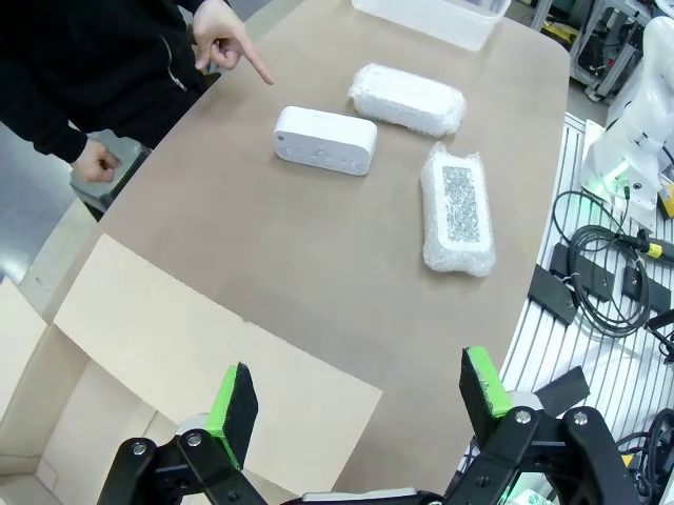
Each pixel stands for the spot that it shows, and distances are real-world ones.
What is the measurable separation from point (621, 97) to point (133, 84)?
2.719 meters

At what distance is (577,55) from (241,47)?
251.6 centimetres

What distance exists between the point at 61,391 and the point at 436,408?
49.4 centimetres

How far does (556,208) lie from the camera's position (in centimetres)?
69.7

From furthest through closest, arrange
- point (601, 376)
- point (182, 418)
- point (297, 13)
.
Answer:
point (297, 13) > point (601, 376) > point (182, 418)

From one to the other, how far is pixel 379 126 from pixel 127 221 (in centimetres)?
40.9

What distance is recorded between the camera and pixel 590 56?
1.960 meters

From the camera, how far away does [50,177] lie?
1.549 m

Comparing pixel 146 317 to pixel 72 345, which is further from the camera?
pixel 72 345

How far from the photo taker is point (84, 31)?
1.273 feet

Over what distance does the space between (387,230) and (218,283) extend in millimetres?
232

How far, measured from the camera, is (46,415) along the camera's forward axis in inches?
14.61

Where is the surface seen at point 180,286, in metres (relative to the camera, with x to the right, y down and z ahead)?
(-0.160, 0.017, 0.349)

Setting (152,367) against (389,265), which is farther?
(389,265)

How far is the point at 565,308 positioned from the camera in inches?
24.13

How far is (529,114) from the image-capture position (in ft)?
2.001

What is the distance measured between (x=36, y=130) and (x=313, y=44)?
524 mm

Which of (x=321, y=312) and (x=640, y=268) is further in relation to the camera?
(x=640, y=268)

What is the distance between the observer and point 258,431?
0.309 meters

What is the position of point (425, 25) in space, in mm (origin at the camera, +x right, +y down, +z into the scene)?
(168, -496, 652)

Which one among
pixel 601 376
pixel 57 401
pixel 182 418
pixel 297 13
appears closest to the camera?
pixel 182 418

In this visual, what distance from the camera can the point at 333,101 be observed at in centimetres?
58.3

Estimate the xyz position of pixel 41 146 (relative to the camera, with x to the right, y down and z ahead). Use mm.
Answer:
(-515, -209, 478)
